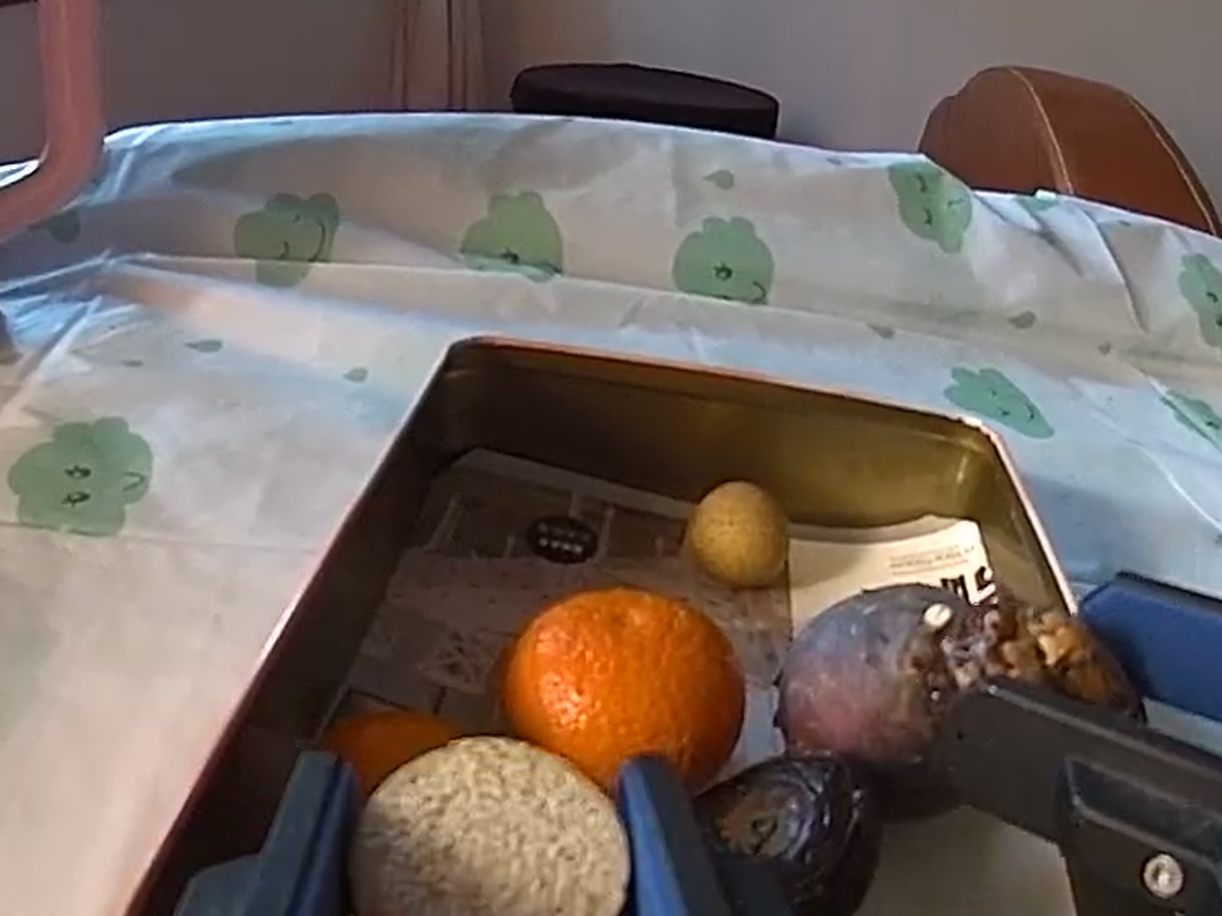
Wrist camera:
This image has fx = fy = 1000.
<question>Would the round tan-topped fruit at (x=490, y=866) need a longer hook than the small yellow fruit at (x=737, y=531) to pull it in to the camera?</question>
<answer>no</answer>
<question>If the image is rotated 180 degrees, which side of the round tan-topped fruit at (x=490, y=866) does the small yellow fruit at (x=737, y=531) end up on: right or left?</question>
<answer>left</answer>
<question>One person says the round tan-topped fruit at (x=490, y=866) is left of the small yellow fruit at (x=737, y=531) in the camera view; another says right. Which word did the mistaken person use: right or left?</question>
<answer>right</answer>
